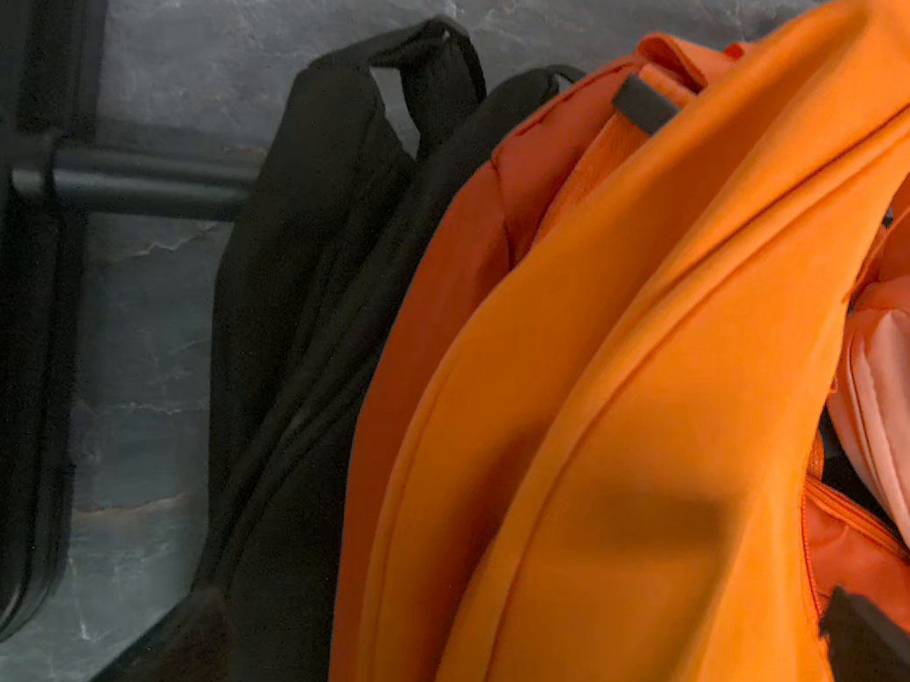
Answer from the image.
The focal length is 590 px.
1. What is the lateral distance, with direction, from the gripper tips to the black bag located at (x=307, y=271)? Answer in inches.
Looks like 2.5 in left.
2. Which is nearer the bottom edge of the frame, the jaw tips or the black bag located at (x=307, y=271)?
The jaw tips are closer to the bottom edge than the black bag located at (x=307, y=271).
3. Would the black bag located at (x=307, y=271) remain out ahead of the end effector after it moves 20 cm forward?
no
